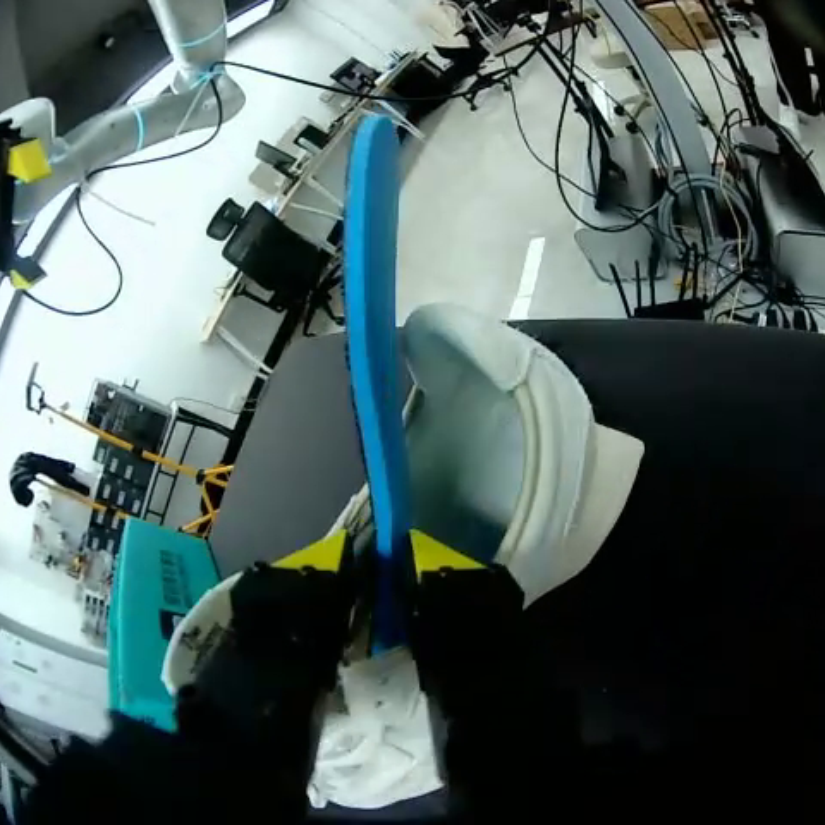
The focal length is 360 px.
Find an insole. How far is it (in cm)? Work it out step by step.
Location: (377, 327)
Endpoints: (351, 386), (399, 385)
Apparent size = √((399 − 351)² + (386 − 385)²) = 48 px
Actual size ≈ 1.3 cm
Distance = focal length × actual size / apparent size = 360 × 1.3 / 48 = 9.8 cm
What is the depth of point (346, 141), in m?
3.04
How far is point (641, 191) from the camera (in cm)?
59.7
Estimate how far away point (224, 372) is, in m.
2.88
